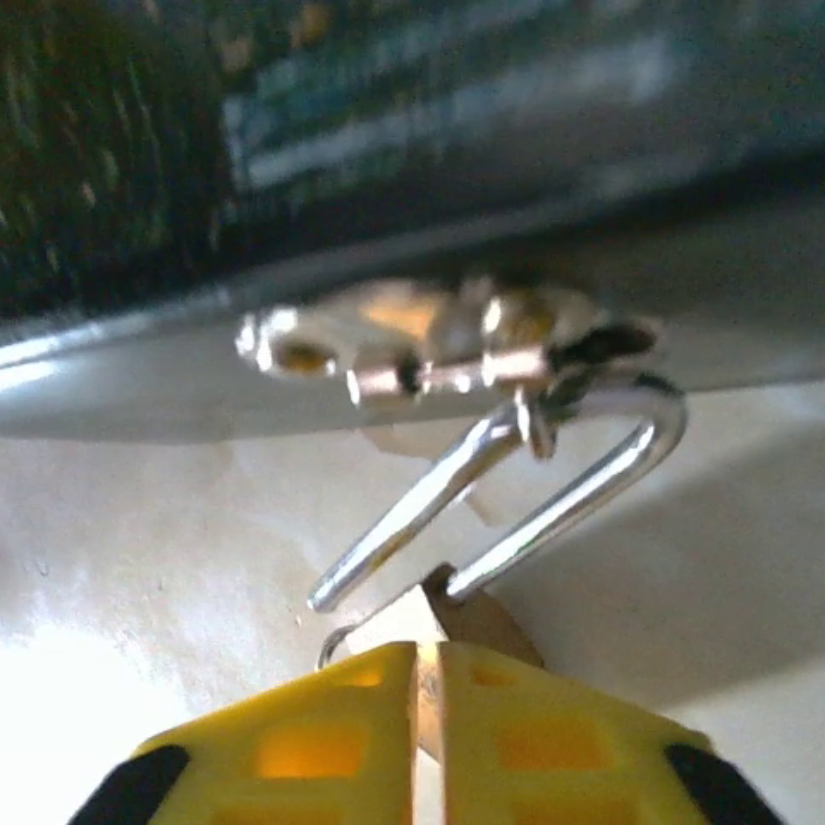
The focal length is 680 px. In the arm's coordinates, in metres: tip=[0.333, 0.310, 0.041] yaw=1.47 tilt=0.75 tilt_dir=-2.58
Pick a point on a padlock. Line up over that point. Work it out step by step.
Padlock: pixel (451, 624)
Where the gripper would land: (505, 640)
Error right in the image ~ -0.004 m
Error up in the image ~ 0.004 m
Image right, in the arm's axes = (cos(yaw), sin(yaw)) = (cos(1.47), sin(1.47)) = (0.101, 0.995)
Image up, in the arm's axes = (-sin(yaw), cos(yaw)) = (-0.995, 0.101)
Move = error right * image right + error up * image up = -0.004 * (0.101, 0.995) + 0.004 * (-0.995, 0.101) = (-0.004, -0.004) m
New position = tip + move = (0.333, 0.310) + (-0.004, -0.004) = (0.329, 0.306) m
Distance to move = sqrt((-0.004)**2 + (-0.004)**2) = 0.006 m
Lined up before the move (within 0.02 m)? 0.006 < 0.02, so yes
